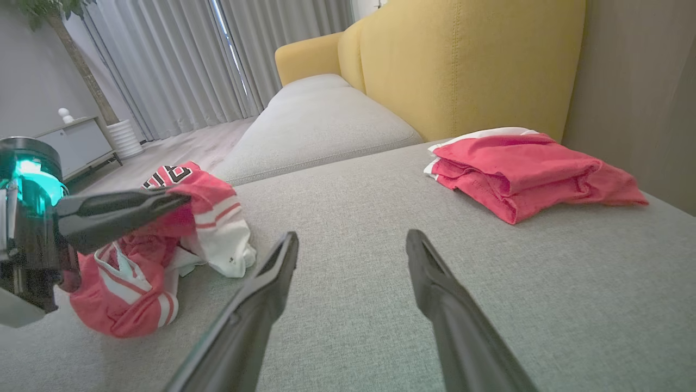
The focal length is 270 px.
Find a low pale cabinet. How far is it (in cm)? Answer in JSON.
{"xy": [76, 144], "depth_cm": 207.8}
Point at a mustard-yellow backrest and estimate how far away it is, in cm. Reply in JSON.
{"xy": [467, 60], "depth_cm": 51.8}
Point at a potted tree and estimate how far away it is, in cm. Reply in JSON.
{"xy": [87, 71], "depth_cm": 244.1}
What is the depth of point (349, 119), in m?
0.76
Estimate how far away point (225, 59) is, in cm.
309.8
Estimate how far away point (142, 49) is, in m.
2.94
